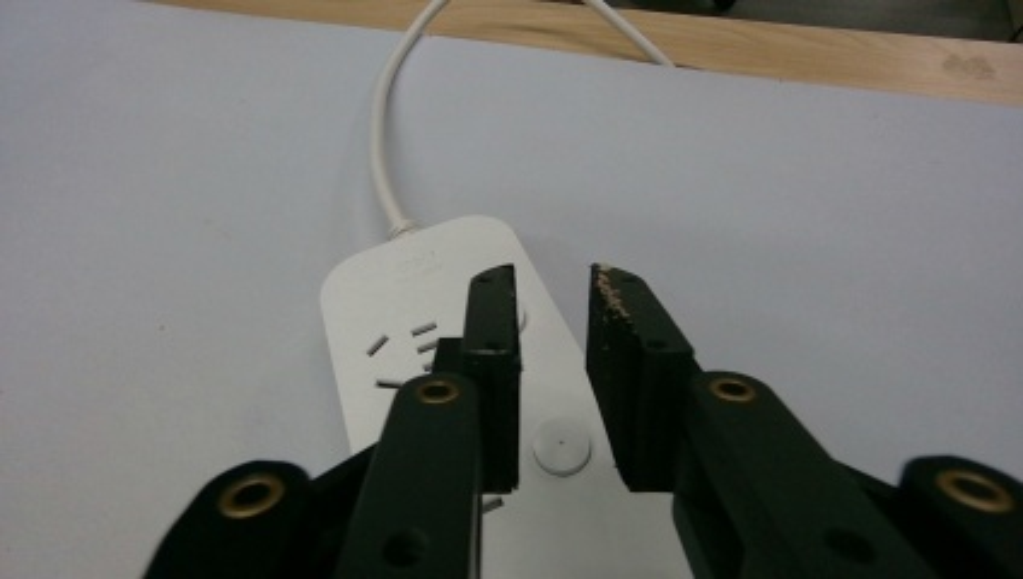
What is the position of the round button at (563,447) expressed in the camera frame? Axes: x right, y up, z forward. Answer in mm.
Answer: (13, -39, 129)
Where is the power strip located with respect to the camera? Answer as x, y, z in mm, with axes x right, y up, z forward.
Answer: (14, -54, 118)
